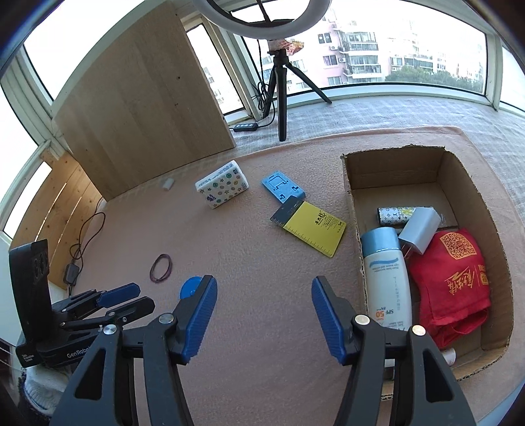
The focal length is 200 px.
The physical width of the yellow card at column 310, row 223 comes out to 0.049 meters.
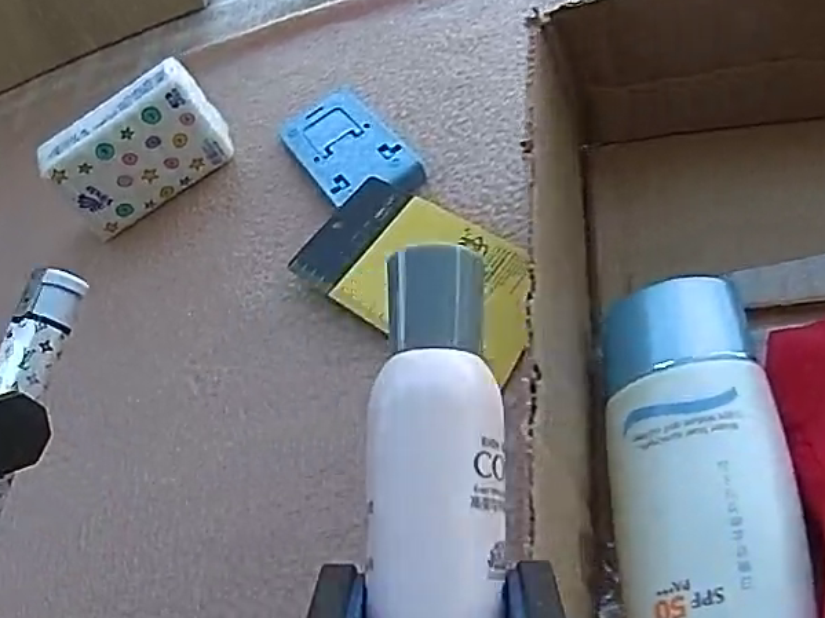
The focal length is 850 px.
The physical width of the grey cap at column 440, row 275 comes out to 0.014 meters.
